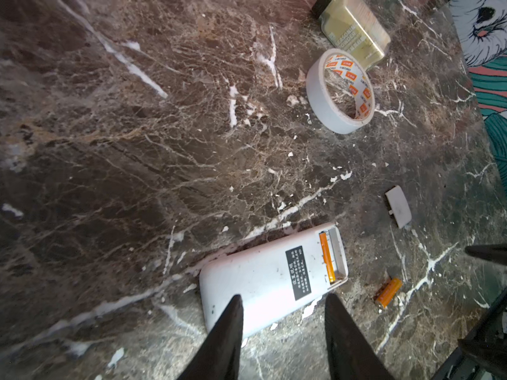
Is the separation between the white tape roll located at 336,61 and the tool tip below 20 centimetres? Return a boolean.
False
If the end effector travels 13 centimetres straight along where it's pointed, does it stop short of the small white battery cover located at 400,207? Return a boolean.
True
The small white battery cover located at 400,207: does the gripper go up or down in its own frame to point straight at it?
Down
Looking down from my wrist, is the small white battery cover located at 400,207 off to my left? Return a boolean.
False
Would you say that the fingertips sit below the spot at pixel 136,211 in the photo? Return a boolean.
True
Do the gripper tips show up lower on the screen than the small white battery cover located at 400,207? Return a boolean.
True
